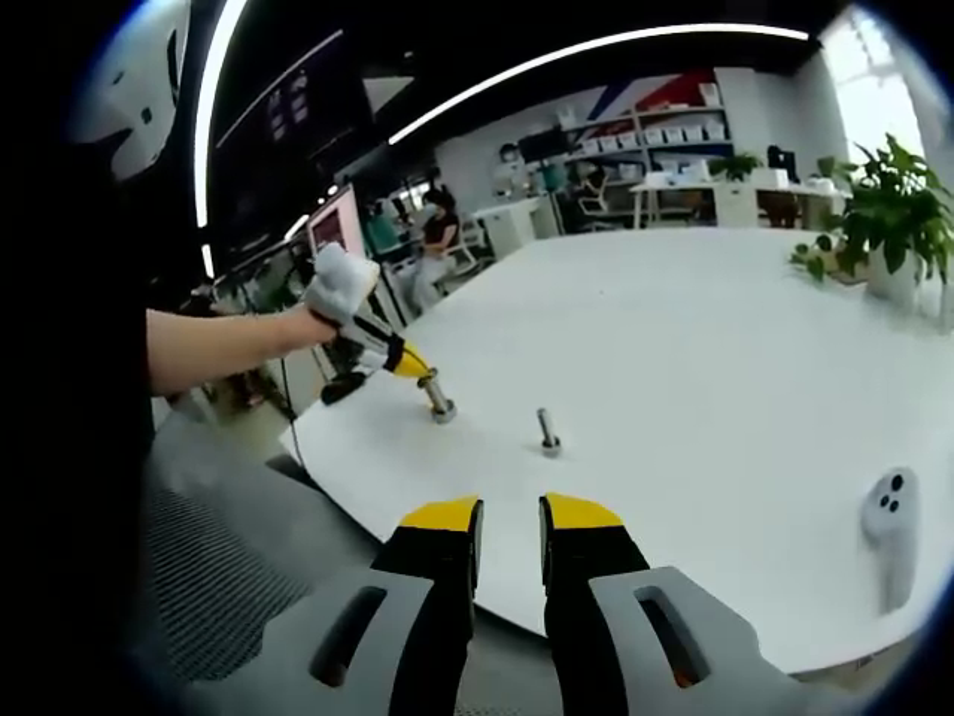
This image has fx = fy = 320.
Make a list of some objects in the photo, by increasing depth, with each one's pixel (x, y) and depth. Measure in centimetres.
- white desk: [735, 202]; 192.5 cm
- office chair: [467, 266]; 275.4 cm
- black monitor: [541, 146]; 354.2 cm
- white desk: [510, 227]; 360.5 cm
- office chair: [594, 211]; 449.5 cm

